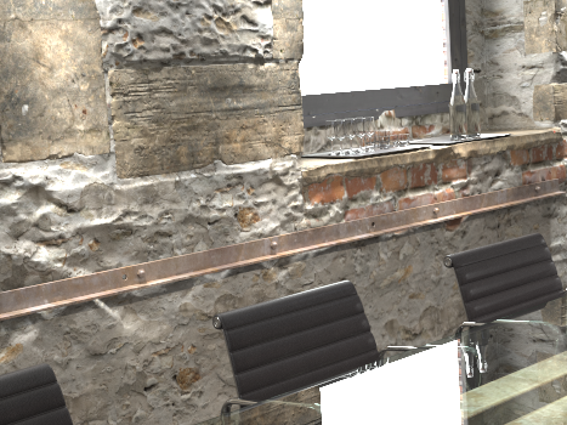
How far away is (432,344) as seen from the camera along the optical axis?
2.66 m

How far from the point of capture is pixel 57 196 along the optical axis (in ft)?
10.2

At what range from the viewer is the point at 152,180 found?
3355 millimetres

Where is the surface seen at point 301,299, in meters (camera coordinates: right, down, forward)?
(0.05, 0.22, 2.74)

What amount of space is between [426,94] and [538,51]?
0.59m

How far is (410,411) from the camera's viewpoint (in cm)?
215

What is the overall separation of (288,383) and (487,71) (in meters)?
2.91

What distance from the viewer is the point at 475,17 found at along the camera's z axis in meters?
5.09

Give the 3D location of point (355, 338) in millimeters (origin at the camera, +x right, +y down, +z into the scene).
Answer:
(187, 329, 2821)

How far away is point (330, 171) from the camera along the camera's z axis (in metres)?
3.87

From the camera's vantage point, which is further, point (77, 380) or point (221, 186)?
point (221, 186)

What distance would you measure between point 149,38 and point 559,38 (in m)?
2.33

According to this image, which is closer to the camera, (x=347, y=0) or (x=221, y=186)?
(x=221, y=186)

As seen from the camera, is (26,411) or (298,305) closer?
(26,411)

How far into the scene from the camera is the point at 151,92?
131 inches

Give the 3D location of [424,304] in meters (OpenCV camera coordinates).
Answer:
(0.56, 0.37, 4.31)

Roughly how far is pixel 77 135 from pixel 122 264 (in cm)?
42

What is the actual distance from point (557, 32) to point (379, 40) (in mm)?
880

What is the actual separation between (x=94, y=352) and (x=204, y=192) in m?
0.63

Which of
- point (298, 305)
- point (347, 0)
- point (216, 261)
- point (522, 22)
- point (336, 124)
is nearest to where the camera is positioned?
point (298, 305)

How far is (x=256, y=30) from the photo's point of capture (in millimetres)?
3612

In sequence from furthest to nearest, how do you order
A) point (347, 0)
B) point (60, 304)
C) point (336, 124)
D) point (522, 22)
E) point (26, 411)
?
point (522, 22) > point (347, 0) > point (336, 124) > point (60, 304) > point (26, 411)

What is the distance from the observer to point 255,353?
2584 millimetres
